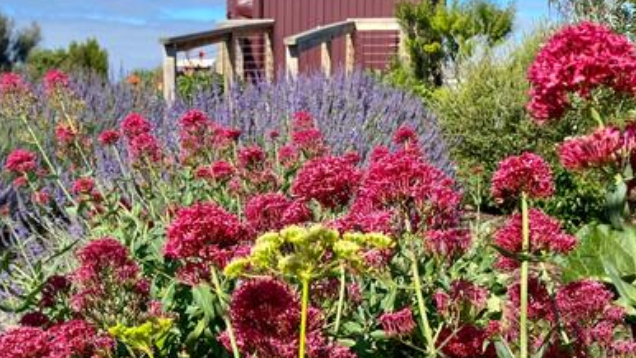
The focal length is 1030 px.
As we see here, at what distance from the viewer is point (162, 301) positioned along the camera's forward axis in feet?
9.06

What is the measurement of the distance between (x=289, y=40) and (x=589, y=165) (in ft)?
32.9

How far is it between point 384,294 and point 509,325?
0.65m

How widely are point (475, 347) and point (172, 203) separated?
2.43 m

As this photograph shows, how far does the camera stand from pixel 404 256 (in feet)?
8.77

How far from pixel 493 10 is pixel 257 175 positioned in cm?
1596

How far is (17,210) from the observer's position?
7.72 metres

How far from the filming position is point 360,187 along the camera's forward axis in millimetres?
2607

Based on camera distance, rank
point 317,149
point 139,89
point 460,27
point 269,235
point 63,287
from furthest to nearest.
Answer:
point 460,27
point 139,89
point 317,149
point 63,287
point 269,235

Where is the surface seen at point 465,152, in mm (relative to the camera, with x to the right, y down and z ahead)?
(1593, -284, 11401)

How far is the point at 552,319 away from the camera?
222 centimetres

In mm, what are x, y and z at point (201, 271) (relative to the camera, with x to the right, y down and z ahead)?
(-246, 196, 2183)

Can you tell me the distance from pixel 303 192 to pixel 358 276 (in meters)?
0.43

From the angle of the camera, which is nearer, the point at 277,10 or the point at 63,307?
the point at 63,307

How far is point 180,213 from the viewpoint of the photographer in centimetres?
202

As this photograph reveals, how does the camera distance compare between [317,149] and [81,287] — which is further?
[317,149]

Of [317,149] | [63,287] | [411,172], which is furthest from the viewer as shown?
[317,149]

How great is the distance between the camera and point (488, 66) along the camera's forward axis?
1235 cm

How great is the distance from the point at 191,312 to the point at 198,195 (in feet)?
5.56

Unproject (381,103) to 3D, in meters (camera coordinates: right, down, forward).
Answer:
(0.54, -0.65, 8.94)

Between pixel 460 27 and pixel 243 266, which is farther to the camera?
pixel 460 27

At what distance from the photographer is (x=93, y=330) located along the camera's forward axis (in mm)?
2273

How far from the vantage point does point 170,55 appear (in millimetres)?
12499
